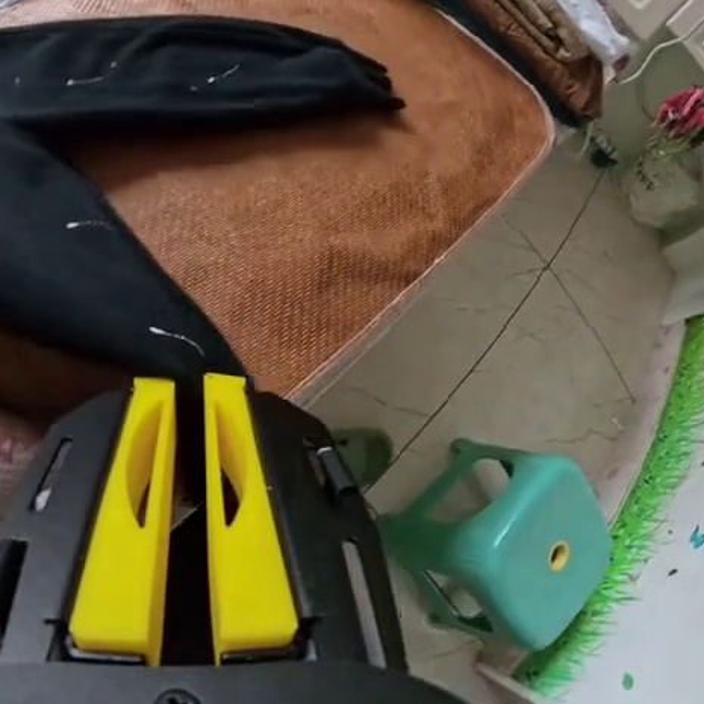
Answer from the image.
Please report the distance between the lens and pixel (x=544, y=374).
125.5 cm
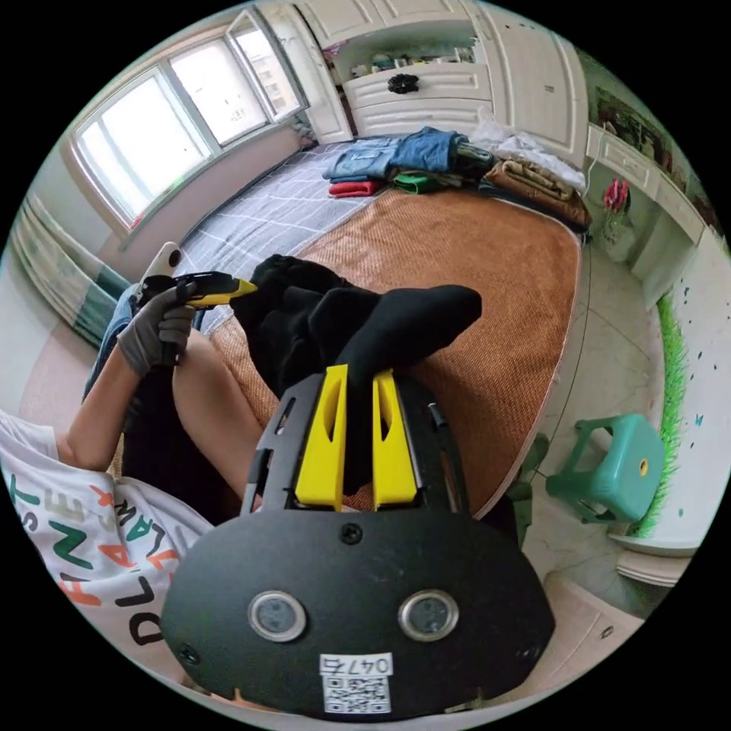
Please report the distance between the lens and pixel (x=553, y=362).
28.7 cm
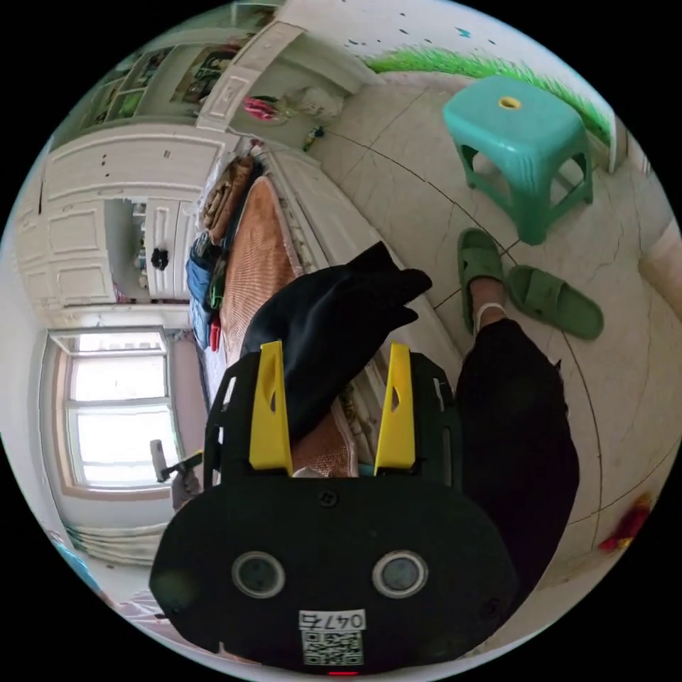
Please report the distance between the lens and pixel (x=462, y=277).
51.0 cm
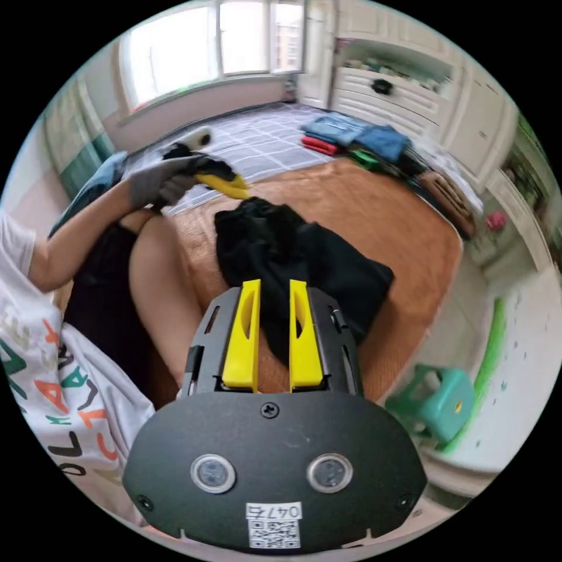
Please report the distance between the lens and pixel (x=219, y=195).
47.7 cm
